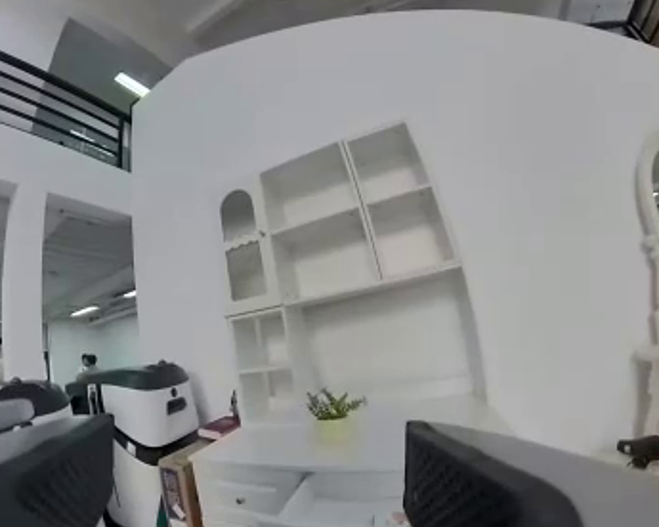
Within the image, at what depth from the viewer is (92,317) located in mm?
4988

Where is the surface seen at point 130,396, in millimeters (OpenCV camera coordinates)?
(-921, 642, 1066)

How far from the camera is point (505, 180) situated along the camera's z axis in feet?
4.047

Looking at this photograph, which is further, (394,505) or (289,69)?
(289,69)

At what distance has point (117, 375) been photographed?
3.670ft

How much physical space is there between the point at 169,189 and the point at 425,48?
1926 millimetres

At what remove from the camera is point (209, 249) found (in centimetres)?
168.4

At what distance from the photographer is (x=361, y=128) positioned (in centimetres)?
148.1

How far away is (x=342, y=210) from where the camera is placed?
1.183 m

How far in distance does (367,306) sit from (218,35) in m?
5.009

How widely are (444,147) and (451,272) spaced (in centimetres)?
60.5

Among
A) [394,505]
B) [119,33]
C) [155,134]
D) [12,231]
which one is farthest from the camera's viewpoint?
[119,33]

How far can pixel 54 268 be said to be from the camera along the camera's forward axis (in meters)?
2.809

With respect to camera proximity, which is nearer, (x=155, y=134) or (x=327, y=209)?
(x=327, y=209)

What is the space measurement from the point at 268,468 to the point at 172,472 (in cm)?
50.1

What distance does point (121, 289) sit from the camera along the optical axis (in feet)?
13.985

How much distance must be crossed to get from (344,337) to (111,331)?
6.013 metres

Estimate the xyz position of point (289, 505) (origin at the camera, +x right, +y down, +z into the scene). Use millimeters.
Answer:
(-67, 591, 571)

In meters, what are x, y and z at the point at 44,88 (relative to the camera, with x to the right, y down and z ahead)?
(-2.546, -1.785, 1.659)

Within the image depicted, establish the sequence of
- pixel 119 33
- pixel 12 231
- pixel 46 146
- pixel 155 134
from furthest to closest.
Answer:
pixel 119 33 > pixel 155 134 > pixel 46 146 > pixel 12 231

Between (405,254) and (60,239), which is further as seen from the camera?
(60,239)

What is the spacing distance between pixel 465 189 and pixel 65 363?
300.85 inches

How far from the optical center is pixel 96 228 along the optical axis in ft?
7.503
